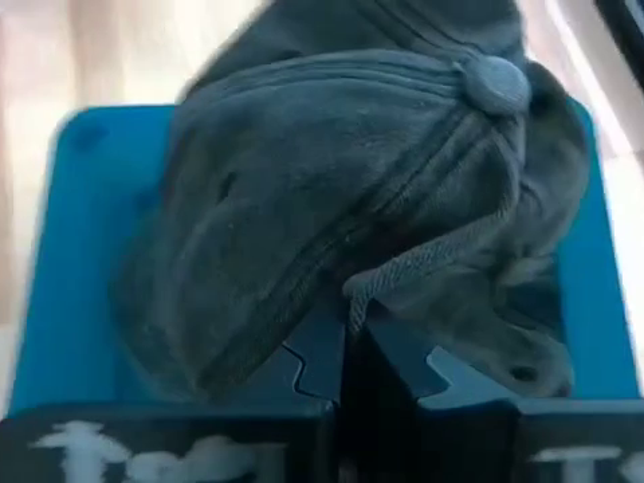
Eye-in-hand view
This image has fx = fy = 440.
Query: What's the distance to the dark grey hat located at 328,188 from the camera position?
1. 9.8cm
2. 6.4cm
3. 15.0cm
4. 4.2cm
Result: 1
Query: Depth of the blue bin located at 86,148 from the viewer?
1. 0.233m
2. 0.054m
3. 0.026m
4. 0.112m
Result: 1
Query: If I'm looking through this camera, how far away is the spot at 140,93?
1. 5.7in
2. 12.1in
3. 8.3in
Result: 2
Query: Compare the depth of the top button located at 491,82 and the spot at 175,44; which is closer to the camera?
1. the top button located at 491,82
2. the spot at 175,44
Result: 1
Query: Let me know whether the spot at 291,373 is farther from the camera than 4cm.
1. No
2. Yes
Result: 2
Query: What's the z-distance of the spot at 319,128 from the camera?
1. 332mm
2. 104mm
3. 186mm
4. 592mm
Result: 2
